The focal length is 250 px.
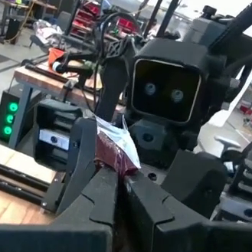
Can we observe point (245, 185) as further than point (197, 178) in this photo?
Yes

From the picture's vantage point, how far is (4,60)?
447.4 centimetres

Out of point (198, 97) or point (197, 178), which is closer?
point (197, 178)

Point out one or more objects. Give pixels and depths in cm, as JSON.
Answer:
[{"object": "dark brown candy", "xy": [111, 149], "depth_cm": 10.3}]

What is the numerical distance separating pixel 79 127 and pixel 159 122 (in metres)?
0.061

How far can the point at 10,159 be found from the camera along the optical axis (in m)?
0.711

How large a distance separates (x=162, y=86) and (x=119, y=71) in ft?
1.057

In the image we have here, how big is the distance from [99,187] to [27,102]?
5.771 feet

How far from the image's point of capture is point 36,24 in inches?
197.28

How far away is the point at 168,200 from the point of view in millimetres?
73

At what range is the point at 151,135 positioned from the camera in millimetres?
190

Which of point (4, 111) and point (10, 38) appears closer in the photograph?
point (4, 111)

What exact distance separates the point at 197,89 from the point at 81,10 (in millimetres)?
3414

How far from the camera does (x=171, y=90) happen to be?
0.176 m

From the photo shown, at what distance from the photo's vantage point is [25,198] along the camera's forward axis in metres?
0.603

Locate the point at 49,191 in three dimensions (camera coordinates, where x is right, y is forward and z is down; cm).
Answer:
(-20.3, 63.2, 17.2)

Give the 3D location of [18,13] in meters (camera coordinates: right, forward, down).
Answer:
(-2.271, 5.065, -2.391)

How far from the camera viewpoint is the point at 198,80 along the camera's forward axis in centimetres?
16.8
